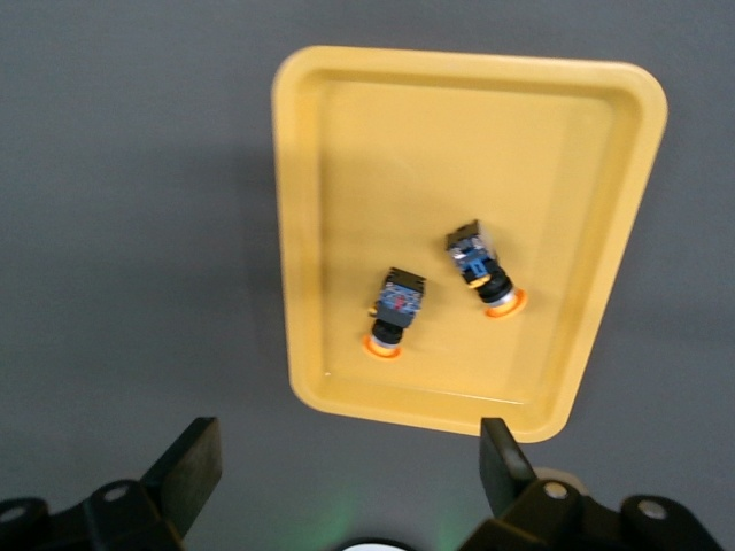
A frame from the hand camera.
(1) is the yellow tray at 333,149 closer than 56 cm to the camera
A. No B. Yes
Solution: B. Yes
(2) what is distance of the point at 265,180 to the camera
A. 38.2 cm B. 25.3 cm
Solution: A. 38.2 cm
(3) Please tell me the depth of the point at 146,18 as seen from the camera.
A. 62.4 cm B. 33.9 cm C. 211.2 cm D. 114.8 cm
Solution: B. 33.9 cm
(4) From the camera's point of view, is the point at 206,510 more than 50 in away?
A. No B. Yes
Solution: A. No
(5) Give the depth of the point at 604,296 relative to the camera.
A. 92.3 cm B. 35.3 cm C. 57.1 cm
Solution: B. 35.3 cm
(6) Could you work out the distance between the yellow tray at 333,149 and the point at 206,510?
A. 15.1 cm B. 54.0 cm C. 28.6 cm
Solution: B. 54.0 cm
